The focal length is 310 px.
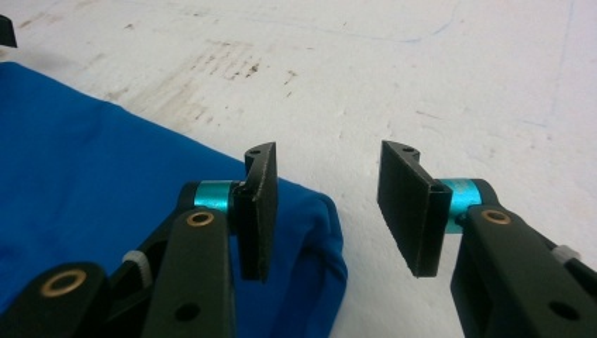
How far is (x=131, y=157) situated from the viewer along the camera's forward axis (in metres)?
0.19

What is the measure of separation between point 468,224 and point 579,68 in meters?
0.18

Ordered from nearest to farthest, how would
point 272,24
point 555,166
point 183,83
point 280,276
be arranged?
point 280,276 < point 555,166 < point 183,83 < point 272,24

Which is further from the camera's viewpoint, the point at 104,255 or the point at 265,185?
the point at 104,255

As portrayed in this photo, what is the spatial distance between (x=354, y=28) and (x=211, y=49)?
0.391ft

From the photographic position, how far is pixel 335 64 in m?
0.22

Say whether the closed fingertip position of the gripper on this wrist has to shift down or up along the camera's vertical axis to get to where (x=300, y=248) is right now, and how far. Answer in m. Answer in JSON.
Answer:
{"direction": "down", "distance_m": 0.026}

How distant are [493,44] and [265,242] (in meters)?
0.21

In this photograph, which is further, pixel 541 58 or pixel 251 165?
pixel 541 58

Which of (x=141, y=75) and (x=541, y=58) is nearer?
(x=541, y=58)

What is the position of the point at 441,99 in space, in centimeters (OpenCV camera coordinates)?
(8.6, -4.2, 18.3)

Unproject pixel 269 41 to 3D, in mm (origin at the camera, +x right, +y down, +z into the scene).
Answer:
(-23, -104, 251)

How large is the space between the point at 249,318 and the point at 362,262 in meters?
0.05

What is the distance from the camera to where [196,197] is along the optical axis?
0.272ft

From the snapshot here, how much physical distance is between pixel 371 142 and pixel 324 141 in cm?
2.7

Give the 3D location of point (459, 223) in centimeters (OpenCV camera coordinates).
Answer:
(4.2, 1.4, 7.9)

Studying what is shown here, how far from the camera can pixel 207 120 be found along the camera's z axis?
208 mm

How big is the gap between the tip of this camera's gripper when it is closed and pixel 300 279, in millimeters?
41

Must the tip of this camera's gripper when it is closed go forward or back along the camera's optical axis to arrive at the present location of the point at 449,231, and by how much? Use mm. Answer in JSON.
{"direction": "back", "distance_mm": 31}

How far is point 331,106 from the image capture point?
0.20 metres

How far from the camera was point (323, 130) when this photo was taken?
0.608 feet

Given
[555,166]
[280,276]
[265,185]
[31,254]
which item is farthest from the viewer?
[31,254]

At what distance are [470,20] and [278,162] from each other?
178 mm

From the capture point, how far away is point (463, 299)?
2.82 inches

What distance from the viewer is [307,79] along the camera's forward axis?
8.45 inches

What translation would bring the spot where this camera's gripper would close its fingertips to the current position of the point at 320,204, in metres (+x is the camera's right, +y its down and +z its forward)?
(0.001, 0.009, 0.022)

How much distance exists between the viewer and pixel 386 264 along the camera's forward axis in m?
0.13
